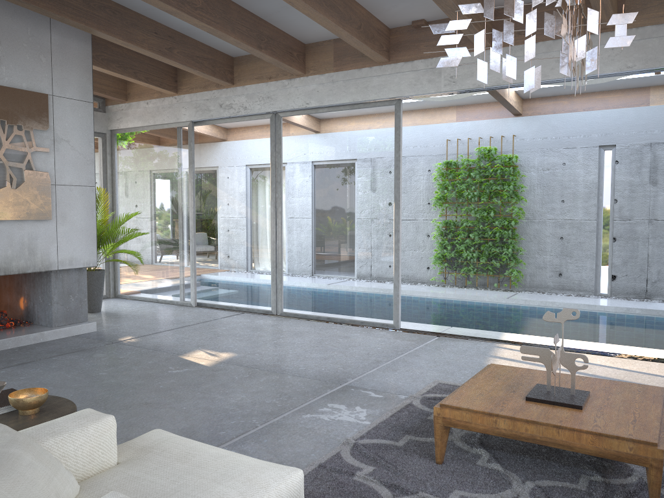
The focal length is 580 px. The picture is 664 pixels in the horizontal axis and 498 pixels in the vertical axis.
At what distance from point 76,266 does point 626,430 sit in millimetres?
5809

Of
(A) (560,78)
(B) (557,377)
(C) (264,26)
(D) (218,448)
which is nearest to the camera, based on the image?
(D) (218,448)

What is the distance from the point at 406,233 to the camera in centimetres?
1129

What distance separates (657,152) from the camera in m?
8.99

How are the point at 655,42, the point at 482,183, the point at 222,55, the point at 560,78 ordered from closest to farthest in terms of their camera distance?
the point at 655,42 < the point at 560,78 < the point at 222,55 < the point at 482,183

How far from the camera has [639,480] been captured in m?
2.98

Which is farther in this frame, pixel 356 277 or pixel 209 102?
pixel 209 102

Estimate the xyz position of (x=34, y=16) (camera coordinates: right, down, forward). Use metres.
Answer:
(-3.14, -2.45, 6.06)

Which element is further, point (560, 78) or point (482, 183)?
point (482, 183)

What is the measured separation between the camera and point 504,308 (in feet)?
28.9

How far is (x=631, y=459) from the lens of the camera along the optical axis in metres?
2.69

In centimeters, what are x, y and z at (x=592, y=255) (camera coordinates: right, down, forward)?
(434, 10, 955)

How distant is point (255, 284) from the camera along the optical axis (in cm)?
805

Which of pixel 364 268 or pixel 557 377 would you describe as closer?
pixel 557 377

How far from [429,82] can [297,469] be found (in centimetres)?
494

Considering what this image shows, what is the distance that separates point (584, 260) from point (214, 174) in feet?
20.3

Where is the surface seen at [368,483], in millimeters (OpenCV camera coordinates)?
(190, 1215, 2979)

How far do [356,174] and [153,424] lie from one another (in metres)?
4.16

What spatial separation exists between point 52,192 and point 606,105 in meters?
8.35

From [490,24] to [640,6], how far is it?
1.37 meters

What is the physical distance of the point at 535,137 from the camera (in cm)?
992

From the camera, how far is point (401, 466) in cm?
318

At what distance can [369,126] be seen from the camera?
22.9ft
